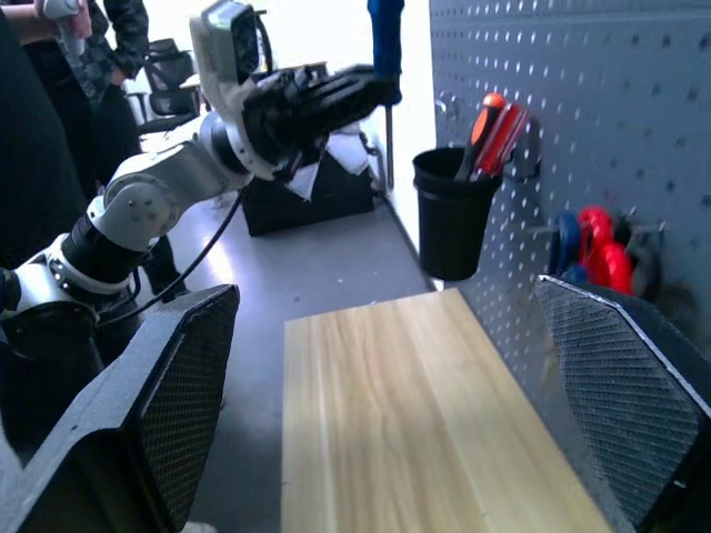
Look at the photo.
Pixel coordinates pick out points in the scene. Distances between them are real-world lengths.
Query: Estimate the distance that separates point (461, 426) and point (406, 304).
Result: 25.4 cm
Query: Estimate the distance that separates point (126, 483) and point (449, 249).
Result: 39.1 cm
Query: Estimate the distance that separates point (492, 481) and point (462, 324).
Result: 25.3 cm
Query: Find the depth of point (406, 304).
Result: 70.9 cm
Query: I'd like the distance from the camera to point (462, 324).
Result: 64.2 cm
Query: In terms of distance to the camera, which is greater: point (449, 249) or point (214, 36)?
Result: point (449, 249)
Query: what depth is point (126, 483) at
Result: 6.3 cm
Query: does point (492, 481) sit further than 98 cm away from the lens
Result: no
